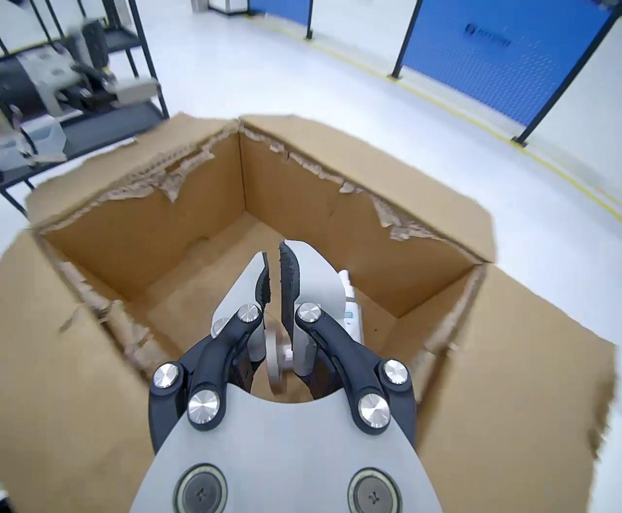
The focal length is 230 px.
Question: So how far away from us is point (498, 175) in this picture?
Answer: 1.646 m

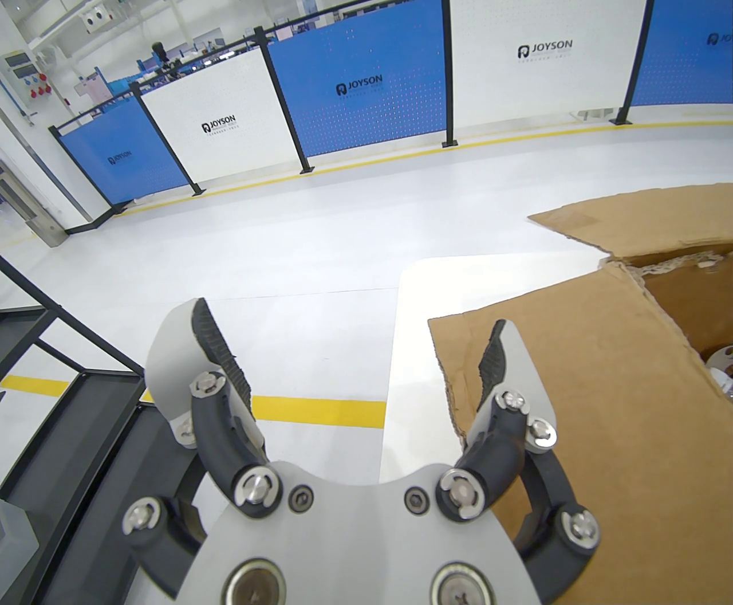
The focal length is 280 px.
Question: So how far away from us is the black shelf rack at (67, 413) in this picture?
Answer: 0.812 m

